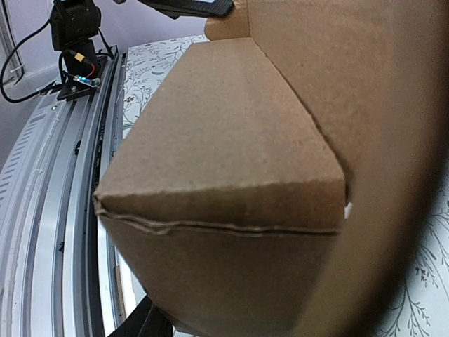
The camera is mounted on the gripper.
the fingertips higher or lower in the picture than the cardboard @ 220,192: lower
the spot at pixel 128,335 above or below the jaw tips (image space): below
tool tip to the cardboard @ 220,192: 3 in
